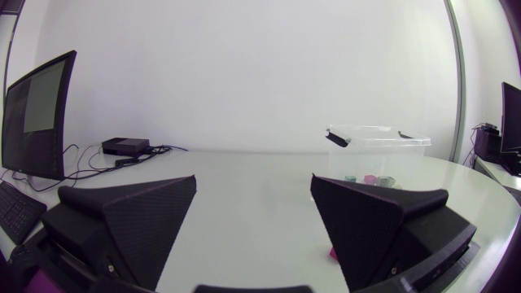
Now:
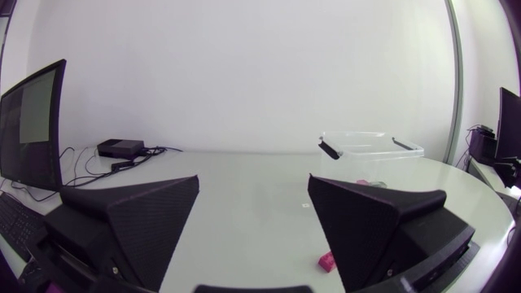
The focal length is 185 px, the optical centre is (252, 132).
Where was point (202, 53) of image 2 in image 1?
[208, 53]
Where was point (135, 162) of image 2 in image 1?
[140, 159]
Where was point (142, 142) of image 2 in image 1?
[147, 140]
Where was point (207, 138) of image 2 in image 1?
[212, 137]
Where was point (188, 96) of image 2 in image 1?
[194, 95]
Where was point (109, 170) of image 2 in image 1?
[113, 165]
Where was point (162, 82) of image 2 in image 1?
[168, 81]
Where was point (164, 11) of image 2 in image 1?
[172, 13]
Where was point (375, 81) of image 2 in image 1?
[379, 81]
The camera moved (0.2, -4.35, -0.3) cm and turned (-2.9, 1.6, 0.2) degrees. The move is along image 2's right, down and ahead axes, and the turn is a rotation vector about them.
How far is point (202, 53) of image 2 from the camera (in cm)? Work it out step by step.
Match in image 1: (208, 53)
Lens distortion: too large to triangulate
Depth ≈ 71.1 cm
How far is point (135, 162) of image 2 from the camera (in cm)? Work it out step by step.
Match in image 1: (140, 159)
Lens distortion: too large to triangulate
Depth ≈ 64.4 cm
